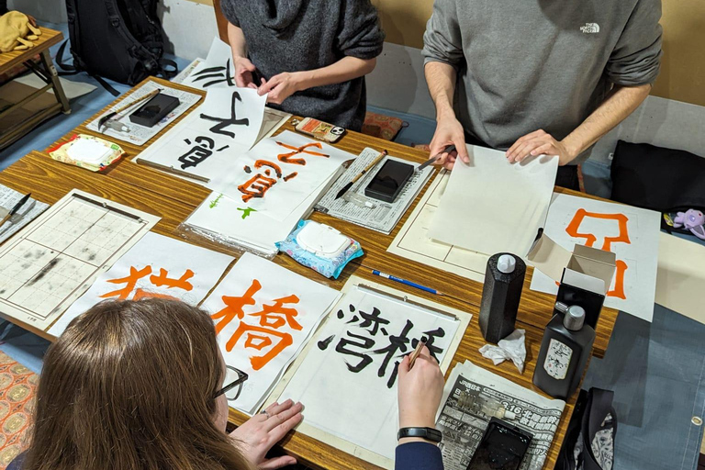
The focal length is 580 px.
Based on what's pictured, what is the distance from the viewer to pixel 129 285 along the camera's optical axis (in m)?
1.28

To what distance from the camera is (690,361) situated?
186 centimetres

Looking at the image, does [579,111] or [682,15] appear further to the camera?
[682,15]

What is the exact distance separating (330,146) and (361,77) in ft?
1.62

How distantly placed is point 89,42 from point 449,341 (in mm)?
2809

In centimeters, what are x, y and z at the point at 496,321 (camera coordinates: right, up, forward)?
(28, -17, 112)

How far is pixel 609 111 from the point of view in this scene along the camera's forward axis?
157cm

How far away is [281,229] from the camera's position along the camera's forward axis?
1.40m

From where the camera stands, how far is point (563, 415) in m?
1.05

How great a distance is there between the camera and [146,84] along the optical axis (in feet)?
6.24

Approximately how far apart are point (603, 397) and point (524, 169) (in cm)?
56

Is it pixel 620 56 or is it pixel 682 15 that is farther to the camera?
pixel 682 15

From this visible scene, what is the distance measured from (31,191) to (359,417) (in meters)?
1.07

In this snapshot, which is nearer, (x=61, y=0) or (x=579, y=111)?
(x=579, y=111)

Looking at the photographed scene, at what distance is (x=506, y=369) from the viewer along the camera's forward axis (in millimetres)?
1121

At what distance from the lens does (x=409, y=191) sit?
149 centimetres

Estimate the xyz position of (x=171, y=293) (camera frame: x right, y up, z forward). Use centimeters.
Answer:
(-39, -13, 126)

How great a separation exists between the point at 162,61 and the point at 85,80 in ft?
1.44

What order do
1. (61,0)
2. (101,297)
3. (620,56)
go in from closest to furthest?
(101,297) → (620,56) → (61,0)

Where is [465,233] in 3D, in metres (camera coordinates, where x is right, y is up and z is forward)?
(0.26, 0.00, 1.35)

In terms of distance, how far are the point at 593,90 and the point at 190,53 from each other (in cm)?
250

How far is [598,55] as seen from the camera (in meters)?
1.50

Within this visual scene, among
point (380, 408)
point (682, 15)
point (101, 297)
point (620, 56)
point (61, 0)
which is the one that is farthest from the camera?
point (61, 0)
